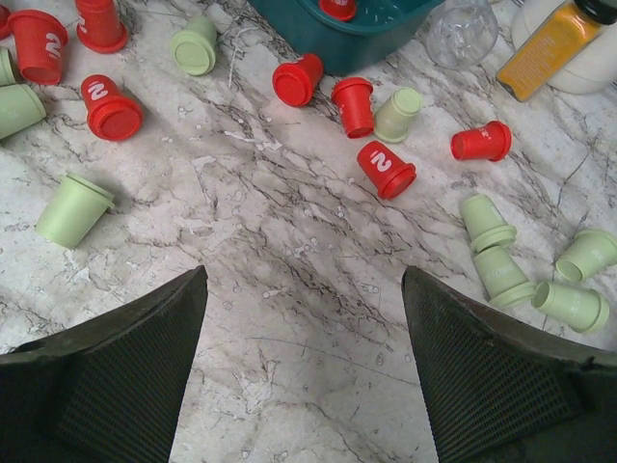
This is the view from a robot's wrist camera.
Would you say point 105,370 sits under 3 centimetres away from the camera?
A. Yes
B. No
B
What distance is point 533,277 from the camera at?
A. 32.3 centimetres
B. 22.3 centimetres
A
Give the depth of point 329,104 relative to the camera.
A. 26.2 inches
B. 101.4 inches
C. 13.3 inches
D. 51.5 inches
C
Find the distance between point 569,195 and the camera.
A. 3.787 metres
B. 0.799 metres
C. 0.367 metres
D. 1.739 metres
C
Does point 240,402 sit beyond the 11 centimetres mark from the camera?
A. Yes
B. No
A
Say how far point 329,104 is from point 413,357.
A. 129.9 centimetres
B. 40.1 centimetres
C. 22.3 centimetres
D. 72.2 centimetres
C
